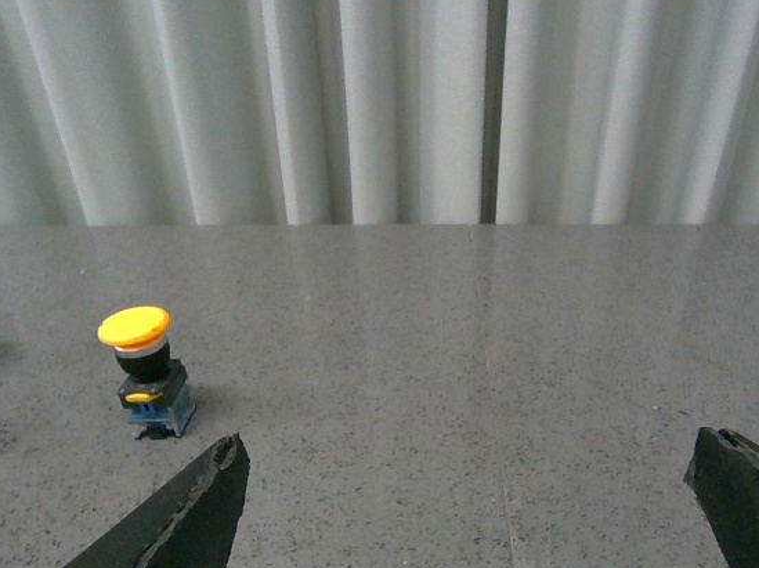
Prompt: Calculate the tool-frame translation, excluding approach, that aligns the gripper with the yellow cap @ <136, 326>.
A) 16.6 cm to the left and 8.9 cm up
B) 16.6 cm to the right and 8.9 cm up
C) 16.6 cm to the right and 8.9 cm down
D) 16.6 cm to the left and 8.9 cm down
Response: D

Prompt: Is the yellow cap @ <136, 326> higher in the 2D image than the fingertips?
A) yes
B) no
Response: A

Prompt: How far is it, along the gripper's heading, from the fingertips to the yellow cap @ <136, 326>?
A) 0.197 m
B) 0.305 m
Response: A

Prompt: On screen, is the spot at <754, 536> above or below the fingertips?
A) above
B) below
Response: B

